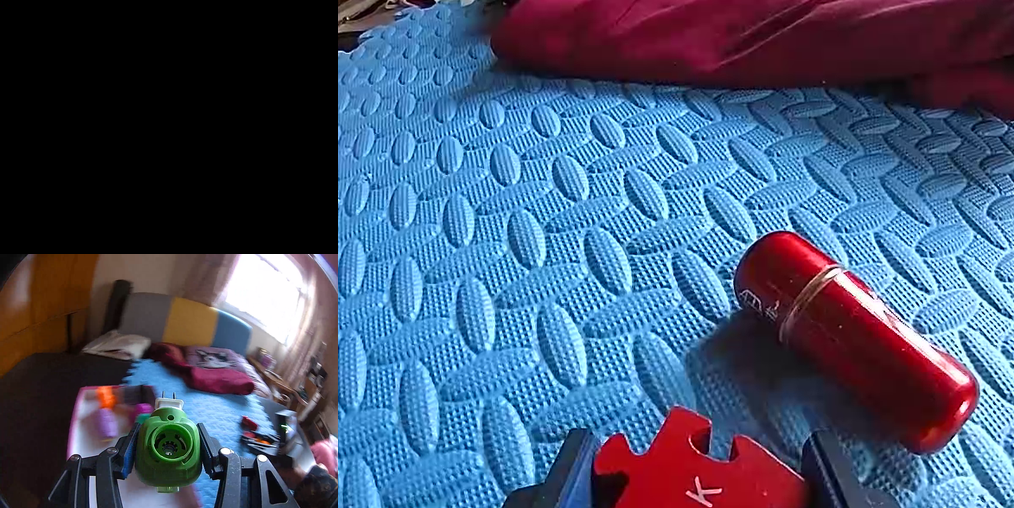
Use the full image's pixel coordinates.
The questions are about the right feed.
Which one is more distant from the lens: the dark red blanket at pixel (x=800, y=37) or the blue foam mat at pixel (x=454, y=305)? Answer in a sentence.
It would be the dark red blanket.
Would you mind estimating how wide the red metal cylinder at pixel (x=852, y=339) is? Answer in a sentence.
My estimate is 2.3 cm.
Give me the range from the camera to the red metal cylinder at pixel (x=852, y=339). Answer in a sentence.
That's 12.4 cm.
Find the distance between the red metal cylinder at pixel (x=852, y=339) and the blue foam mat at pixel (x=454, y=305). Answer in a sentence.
My estimate is 12.0 cm.
